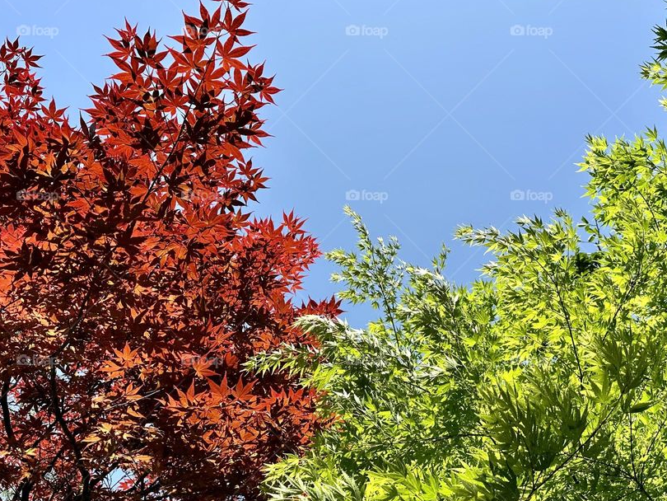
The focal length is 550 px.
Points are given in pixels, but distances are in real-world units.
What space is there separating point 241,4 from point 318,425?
396 cm

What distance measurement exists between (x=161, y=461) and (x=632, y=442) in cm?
388

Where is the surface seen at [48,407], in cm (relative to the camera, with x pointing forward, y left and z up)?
(584, 295, -162)

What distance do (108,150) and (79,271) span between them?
1.04m

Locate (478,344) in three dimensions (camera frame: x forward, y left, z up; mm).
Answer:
(3404, -899, -578)

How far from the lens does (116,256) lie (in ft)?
14.8

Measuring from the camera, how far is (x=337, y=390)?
456cm

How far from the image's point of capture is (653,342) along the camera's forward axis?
211 cm

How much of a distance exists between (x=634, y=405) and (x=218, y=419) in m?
3.47

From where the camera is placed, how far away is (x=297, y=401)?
5533 mm

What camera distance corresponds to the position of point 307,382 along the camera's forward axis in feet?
13.6

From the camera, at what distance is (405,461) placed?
3304mm

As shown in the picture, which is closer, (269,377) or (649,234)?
(649,234)

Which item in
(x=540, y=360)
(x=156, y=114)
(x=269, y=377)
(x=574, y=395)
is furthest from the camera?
(x=269, y=377)

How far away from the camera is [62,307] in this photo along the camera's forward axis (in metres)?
4.49

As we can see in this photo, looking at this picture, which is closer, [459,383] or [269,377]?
[459,383]

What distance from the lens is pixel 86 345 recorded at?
17.0 feet

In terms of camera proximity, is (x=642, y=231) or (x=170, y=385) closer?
(x=642, y=231)

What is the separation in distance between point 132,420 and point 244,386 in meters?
1.23

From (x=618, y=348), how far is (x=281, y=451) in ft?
12.7

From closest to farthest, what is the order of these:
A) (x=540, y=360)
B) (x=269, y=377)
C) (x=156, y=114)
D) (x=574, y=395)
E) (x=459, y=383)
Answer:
(x=574, y=395) → (x=459, y=383) → (x=540, y=360) → (x=156, y=114) → (x=269, y=377)

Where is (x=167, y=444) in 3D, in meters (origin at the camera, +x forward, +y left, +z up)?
(4.98, 1.47, -1.72)

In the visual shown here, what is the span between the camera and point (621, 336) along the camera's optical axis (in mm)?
2094
